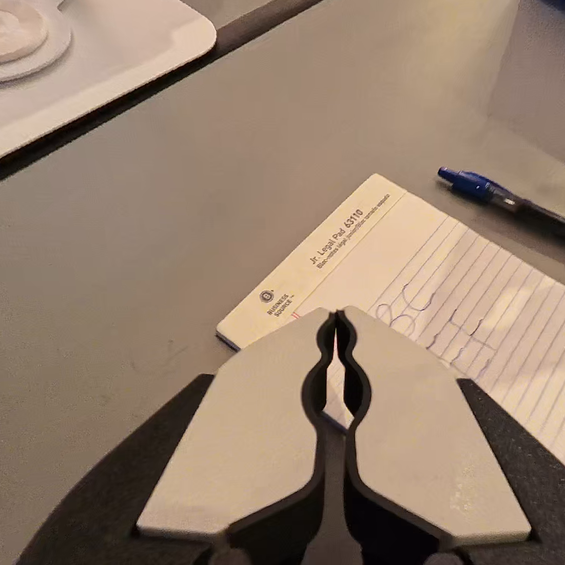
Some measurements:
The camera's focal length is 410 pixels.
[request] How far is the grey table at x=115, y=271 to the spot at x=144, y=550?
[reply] ~16.3 centimeters
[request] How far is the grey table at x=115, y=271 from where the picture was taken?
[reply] I'd say 20.7 centimeters.
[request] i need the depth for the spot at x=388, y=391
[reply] I'd say 8.7 centimeters.
